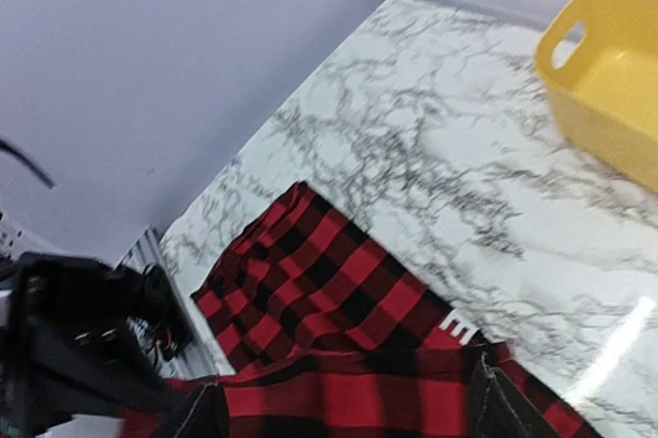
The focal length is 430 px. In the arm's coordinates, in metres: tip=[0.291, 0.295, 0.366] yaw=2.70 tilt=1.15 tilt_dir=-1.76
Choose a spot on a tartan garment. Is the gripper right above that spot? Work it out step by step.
Tartan garment: at (323, 321)
Spot straight below the gripper: (511, 429)
Error right in the image ≈ -0.199 m
Error up in the image ≈ 0.152 m
Image right, in the arm's axes = (cos(yaw), sin(yaw)) = (cos(2.70), sin(2.70)) = (-0.904, 0.427)
Image up, in the arm's axes = (-sin(yaw), cos(yaw)) = (-0.427, -0.904)
Move = error right × image right + error up × image up = -0.199 × (-0.904, 0.427) + 0.152 × (-0.427, -0.904) = (0.115, -0.222) m
Goal = tip + move = (0.291, 0.295) + (0.115, -0.222) = (0.406, 0.073) m
Distance to move = √(0.115² + (-0.222)²) = 0.250 m
Lined up (within 0.02 m)? 0.250 ≥ 0.02, so no
